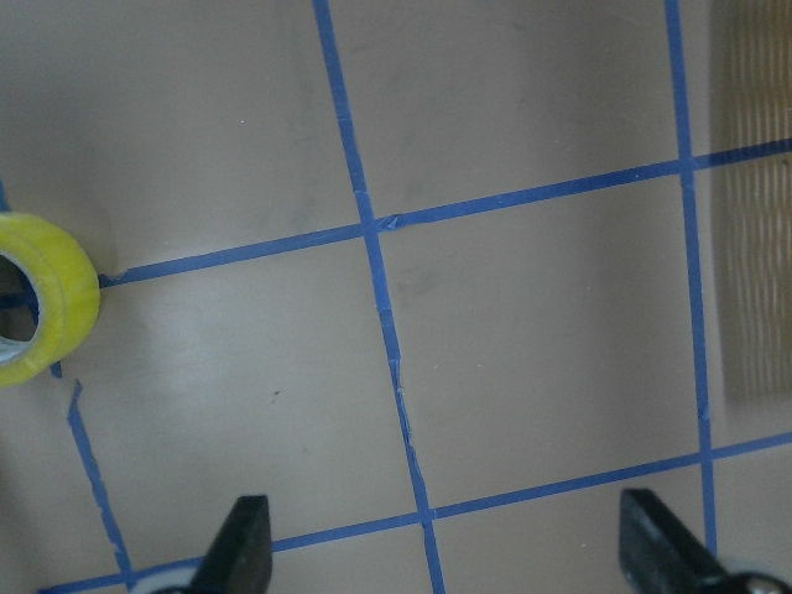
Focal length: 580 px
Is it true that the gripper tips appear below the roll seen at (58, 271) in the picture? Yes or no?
yes
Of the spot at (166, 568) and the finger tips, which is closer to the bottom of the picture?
the spot at (166, 568)
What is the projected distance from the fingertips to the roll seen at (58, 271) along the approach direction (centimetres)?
21.6
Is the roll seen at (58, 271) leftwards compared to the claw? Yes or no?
yes
